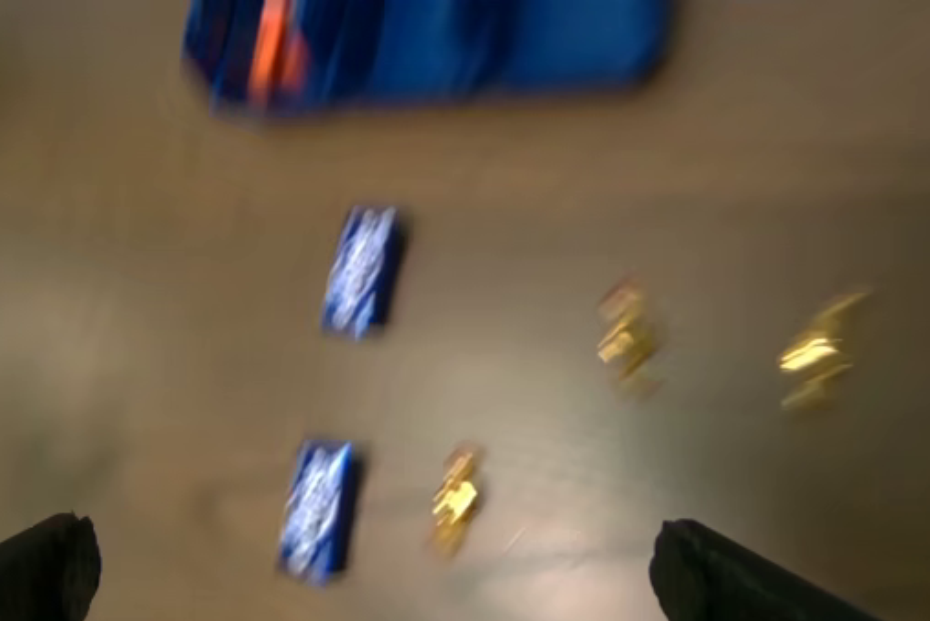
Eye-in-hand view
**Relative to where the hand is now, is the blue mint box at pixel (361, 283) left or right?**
left

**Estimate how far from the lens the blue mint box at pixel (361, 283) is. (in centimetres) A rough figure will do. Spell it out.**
thirty-six centimetres

